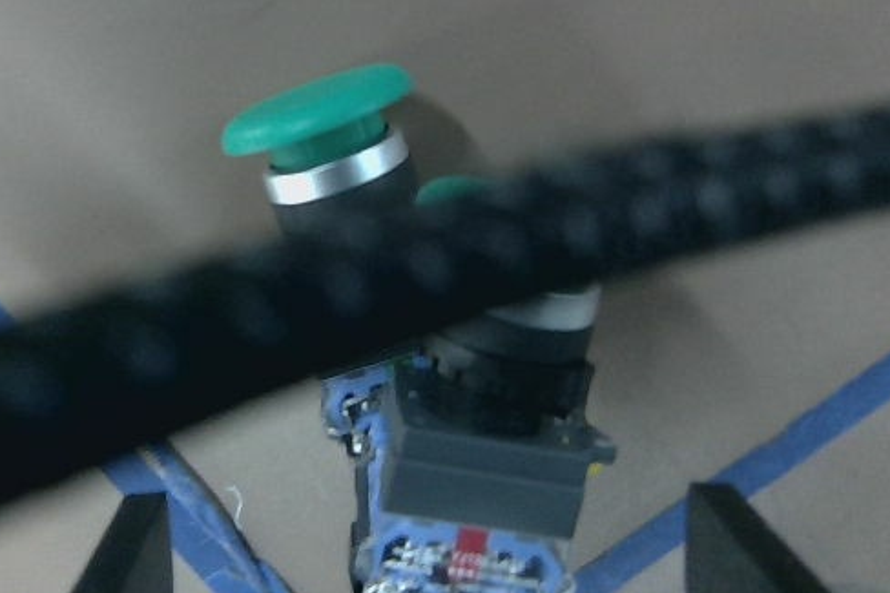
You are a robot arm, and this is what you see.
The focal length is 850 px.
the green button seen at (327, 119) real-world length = 3.7 cm
